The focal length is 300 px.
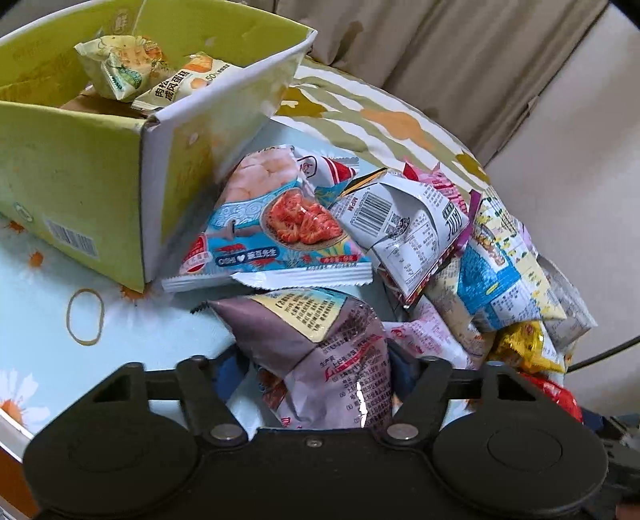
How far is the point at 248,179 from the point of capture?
0.151 meters

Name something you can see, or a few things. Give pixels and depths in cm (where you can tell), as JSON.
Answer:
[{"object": "mauve crinkled foil snack packet", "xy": [320, 356], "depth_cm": 10.9}, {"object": "yellow-green cardboard box", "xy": [80, 167], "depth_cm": 8.3}, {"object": "pale flower-printed tabletop", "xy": [36, 311]}]

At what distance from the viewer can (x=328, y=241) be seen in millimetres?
139

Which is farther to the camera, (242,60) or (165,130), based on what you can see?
(242,60)

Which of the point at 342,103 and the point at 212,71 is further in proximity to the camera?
the point at 342,103

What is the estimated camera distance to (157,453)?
0.157 ft

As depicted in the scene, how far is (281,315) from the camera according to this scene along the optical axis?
4.40 inches

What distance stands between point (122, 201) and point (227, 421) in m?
0.091

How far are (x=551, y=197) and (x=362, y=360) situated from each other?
1.142 meters

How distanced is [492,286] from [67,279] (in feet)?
0.899

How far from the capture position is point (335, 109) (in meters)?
0.761

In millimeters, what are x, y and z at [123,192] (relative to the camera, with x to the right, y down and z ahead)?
(-74, -33, 94)

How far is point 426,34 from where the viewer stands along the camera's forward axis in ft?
2.934

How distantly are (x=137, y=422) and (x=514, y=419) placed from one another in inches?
3.63

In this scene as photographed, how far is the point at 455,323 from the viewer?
0.627ft

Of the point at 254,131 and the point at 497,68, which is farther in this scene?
the point at 497,68

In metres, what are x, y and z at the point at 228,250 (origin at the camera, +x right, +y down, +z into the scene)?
(-0.043, -0.014, 0.141)

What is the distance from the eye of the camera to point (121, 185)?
0.091 metres
